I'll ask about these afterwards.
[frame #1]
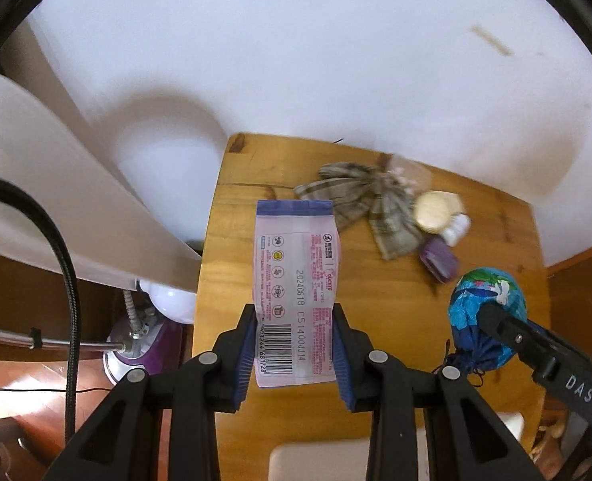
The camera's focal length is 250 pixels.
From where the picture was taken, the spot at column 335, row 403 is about 8.4 inches away.
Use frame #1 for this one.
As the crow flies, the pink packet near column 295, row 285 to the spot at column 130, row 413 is 3.7 inches.
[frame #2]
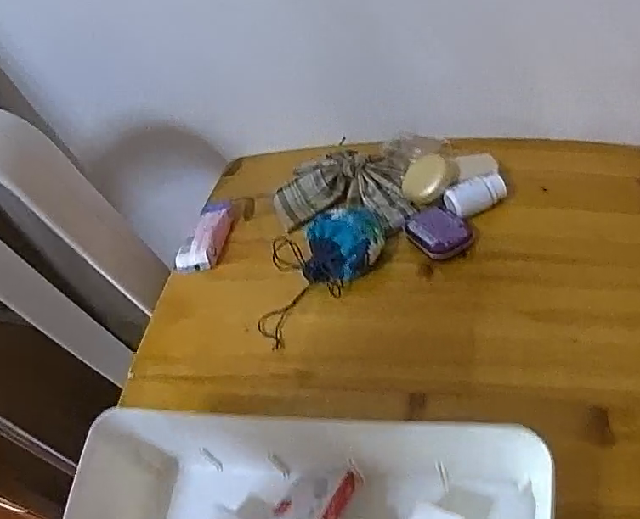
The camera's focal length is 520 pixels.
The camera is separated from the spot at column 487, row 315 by 14.6 inches.
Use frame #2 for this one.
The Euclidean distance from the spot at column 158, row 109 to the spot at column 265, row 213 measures 12.1 inches.
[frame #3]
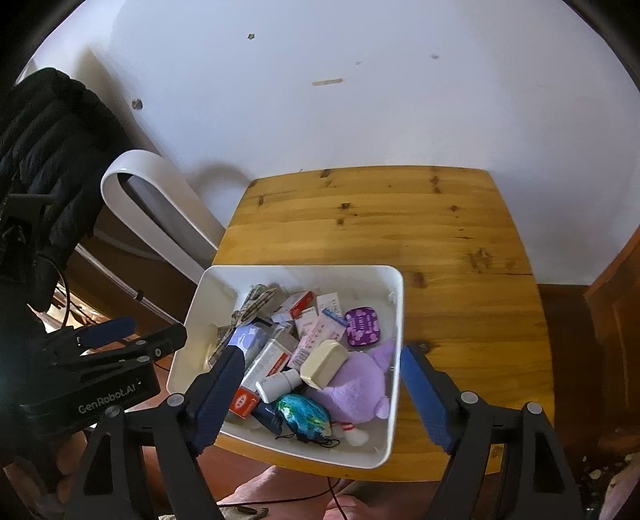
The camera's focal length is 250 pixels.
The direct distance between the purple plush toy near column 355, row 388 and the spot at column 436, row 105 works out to 22.2 inches.
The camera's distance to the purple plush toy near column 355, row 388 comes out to 10.2 inches.
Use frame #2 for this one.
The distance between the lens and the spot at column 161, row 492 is 14.9 inches.
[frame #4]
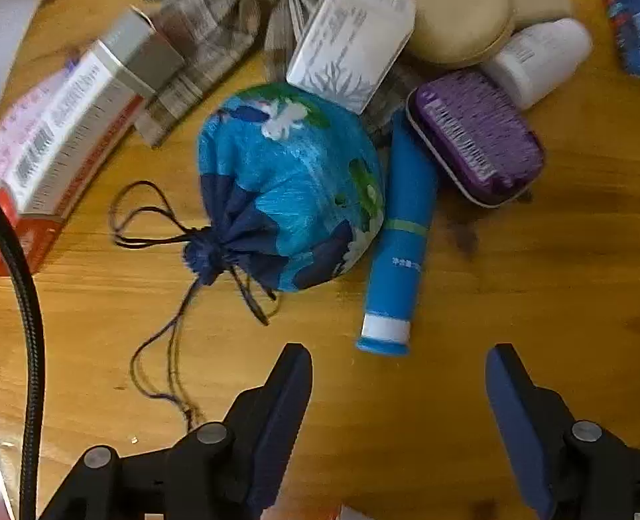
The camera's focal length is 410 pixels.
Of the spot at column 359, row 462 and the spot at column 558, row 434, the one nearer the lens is the spot at column 558, row 434.
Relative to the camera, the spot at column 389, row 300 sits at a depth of 6.0 inches.
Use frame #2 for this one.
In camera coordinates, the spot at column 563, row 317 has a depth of 13.9 inches.
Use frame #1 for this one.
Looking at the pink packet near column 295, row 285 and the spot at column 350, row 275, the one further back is the spot at column 350, row 275.
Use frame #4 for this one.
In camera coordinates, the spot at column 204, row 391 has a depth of 6.8 inches.
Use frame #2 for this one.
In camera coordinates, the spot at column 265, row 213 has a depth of 22.9 inches.
